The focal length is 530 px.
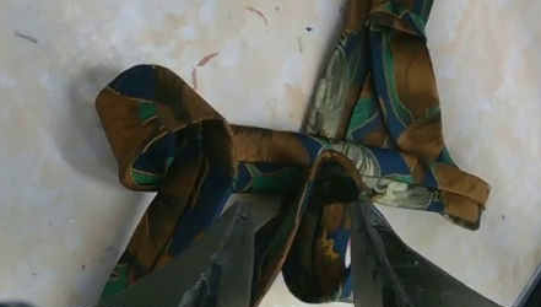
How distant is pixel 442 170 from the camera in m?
0.33

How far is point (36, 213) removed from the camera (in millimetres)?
197

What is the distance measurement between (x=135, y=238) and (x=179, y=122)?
0.06 meters

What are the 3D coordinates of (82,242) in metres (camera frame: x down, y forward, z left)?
(0.034, 0.208, 0.072)

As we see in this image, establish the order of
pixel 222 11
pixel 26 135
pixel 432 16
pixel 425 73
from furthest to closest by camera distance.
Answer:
pixel 432 16 > pixel 425 73 > pixel 222 11 > pixel 26 135

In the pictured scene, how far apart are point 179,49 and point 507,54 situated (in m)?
0.28

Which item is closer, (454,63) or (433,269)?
(433,269)

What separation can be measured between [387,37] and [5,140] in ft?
0.64

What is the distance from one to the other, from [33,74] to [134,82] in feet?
0.12

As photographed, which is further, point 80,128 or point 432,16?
point 432,16

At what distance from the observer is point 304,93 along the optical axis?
27.0cm

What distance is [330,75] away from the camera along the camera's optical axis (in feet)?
0.91

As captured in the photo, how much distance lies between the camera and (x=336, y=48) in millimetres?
278

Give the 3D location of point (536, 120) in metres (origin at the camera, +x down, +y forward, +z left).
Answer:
(-0.028, 0.434, -0.226)

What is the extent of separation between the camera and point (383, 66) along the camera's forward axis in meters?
0.29

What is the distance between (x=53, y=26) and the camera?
0.633ft

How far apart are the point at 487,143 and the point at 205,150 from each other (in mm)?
269

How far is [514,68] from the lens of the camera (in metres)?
0.40

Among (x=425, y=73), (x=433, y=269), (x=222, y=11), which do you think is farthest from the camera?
(x=425, y=73)

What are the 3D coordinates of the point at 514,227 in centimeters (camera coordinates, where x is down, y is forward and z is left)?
(6.1, 42.8, -20.3)

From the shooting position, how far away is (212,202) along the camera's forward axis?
0.20m

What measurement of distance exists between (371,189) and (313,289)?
7.9 cm

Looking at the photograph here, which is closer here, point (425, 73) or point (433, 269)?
point (433, 269)
